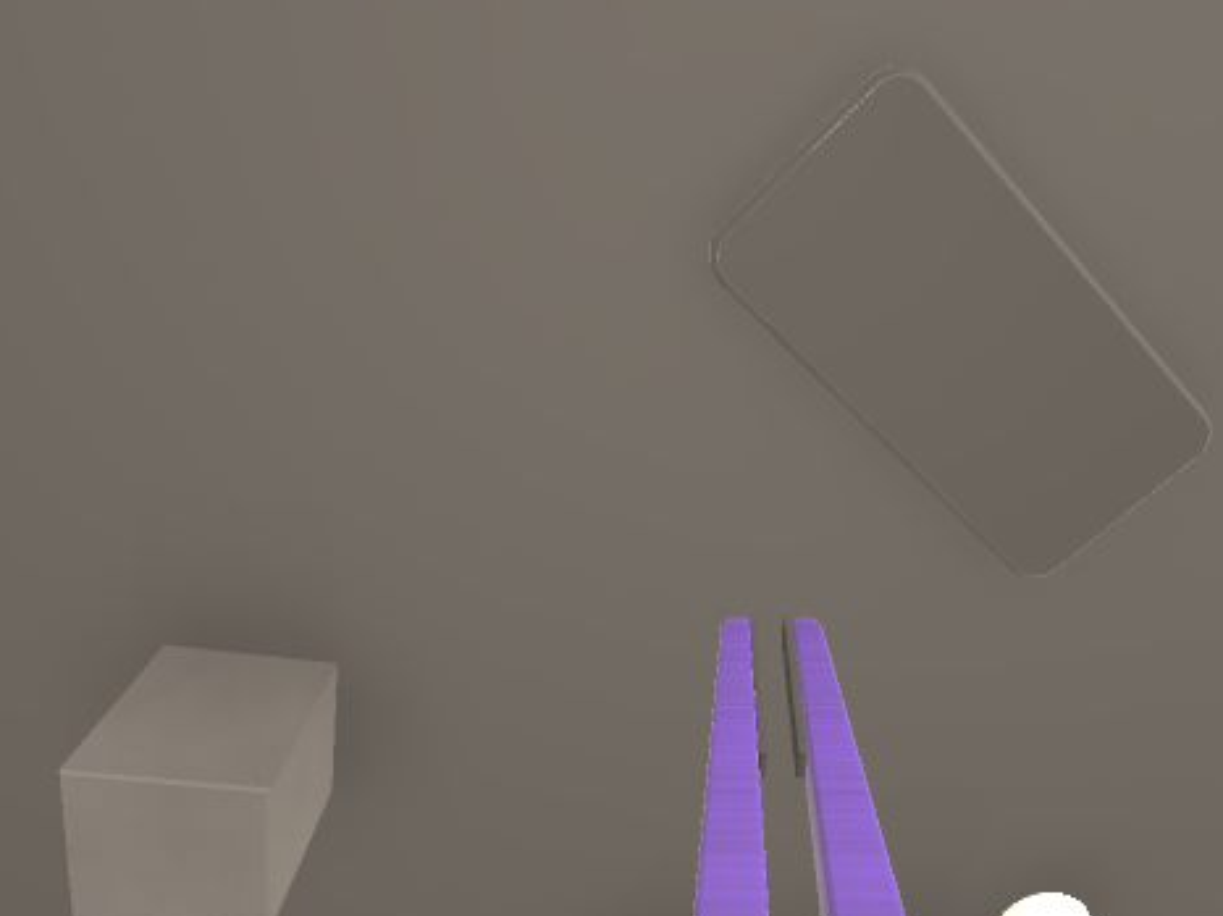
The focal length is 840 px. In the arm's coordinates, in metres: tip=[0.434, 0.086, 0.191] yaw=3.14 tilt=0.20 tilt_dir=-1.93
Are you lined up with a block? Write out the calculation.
Block: at (200, 791)
Going straight down, the gripper lands at: (718, 408)
Gap right in the picture ≈ -0.131 m
Gap up in the picture ≈ -0.076 m
Picture right, in the arm's axes = (cos(yaw), sin(yaw)) = (cos(3.14), sin(3.14)) = (-1.000, 0.002)
Picture up, in the arm's axes = (-sin(yaw), cos(yaw)) = (-0.002, -1.000)
Move = gap right · picture right + gap up · picture up = -0.131 · (-1.000, 0.002) + (-0.076) · (-0.002, -1.000) = (0.131, 0.076) m
New position = tip + move = (0.434, 0.086) + (0.131, 0.076) = (0.565, 0.162) m
Length of the move = √(0.131² + 0.076²) = 0.151 m
Lined up (within 0.02 m)? 0.151 ≥ 0.02, so no
